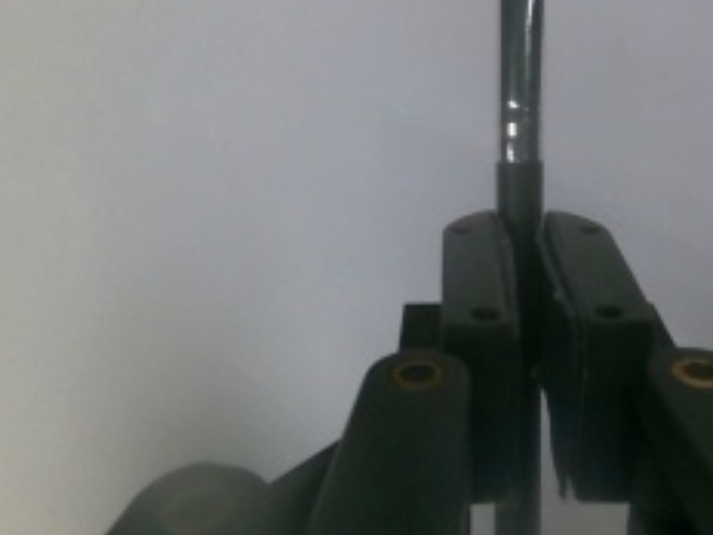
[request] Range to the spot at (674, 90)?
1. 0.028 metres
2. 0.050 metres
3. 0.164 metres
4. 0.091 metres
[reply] 3.
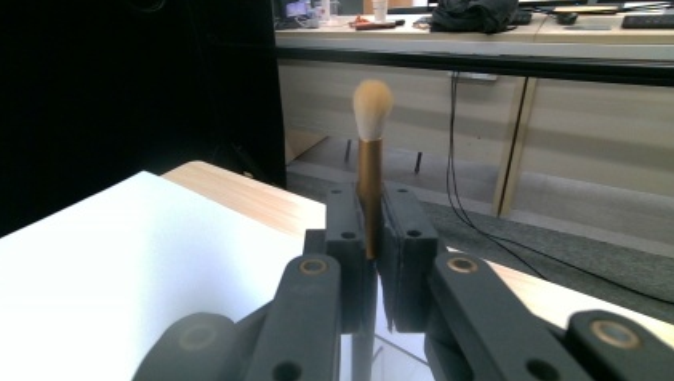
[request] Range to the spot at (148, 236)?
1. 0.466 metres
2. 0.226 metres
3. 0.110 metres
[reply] 1.
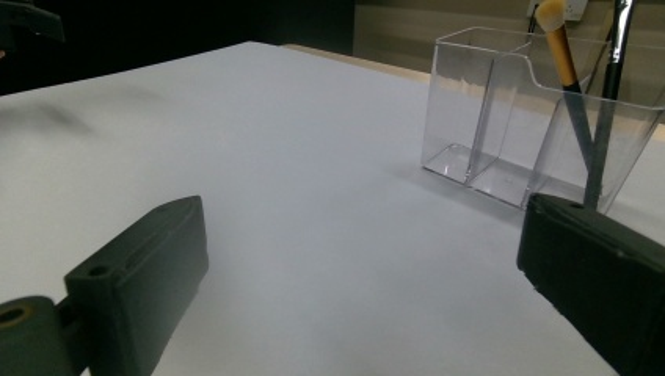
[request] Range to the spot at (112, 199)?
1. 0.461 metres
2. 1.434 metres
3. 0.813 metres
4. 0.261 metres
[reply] 4.
